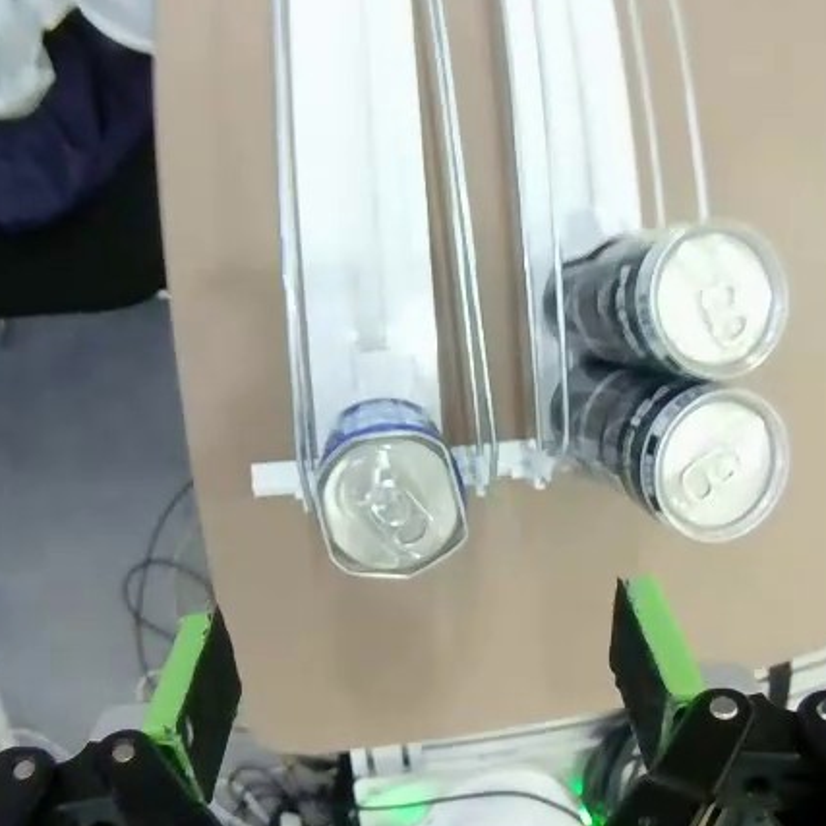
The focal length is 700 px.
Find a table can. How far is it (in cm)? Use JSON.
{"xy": [393, 517], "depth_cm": 22.7}
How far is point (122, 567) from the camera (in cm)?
129.1
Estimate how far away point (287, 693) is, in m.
0.39
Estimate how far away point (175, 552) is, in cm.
129.3
